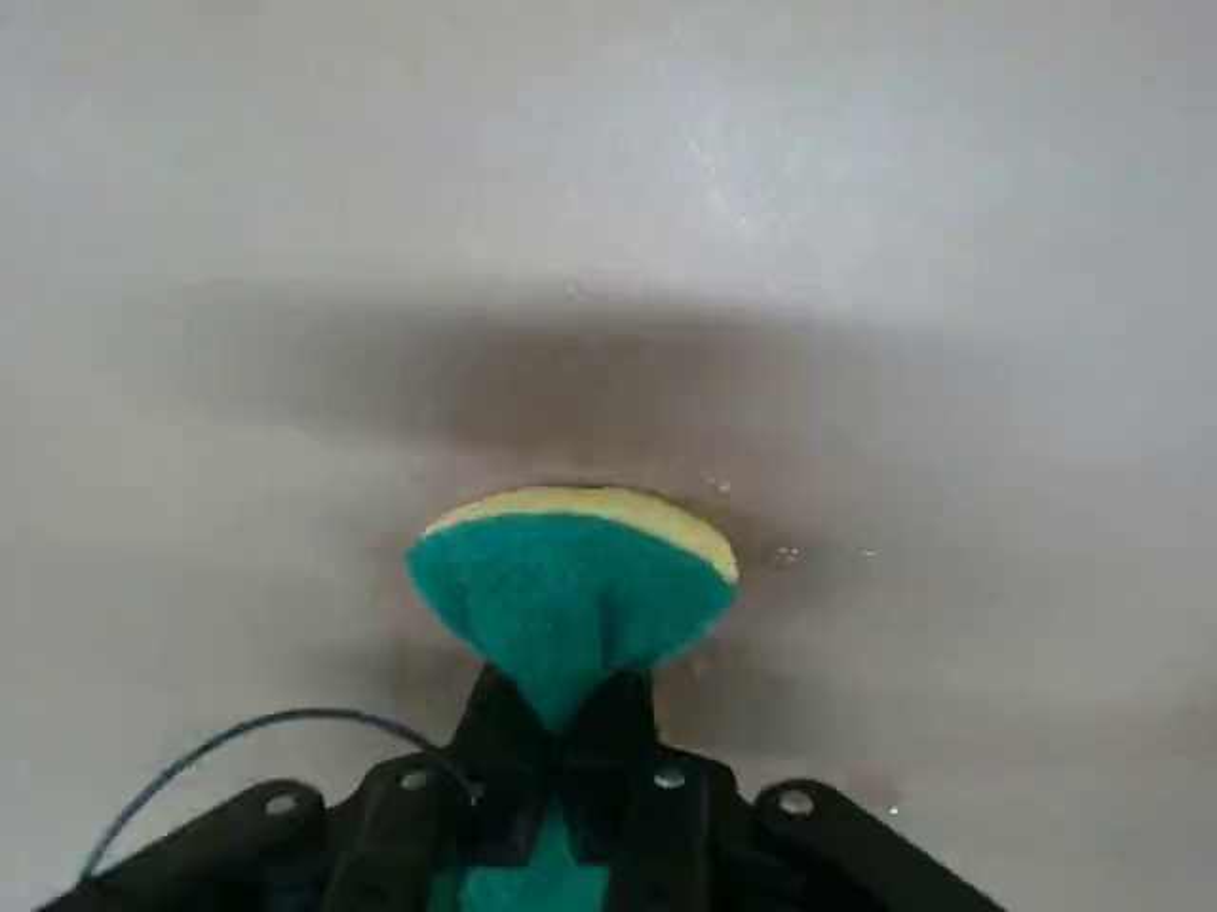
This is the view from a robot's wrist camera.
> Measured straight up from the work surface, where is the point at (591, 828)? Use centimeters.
6.1 centimeters.
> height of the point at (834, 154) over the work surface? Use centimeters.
0.0 centimeters.
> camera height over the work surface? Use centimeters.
15.6 centimeters.
